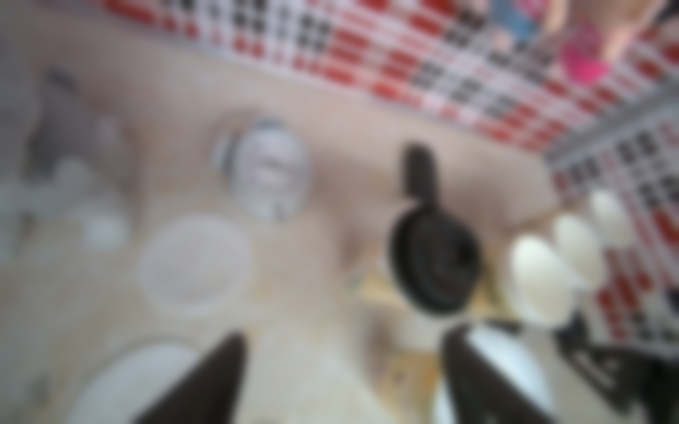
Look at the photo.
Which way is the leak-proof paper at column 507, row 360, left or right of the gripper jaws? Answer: Right, no doubt.
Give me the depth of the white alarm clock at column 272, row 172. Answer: I'd estimate 32.2 centimetres.
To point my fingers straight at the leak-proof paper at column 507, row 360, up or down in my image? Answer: Needs to go down.
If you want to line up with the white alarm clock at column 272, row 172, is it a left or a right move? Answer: Hmm, left.
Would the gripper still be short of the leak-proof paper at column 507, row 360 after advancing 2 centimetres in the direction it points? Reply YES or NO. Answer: YES.
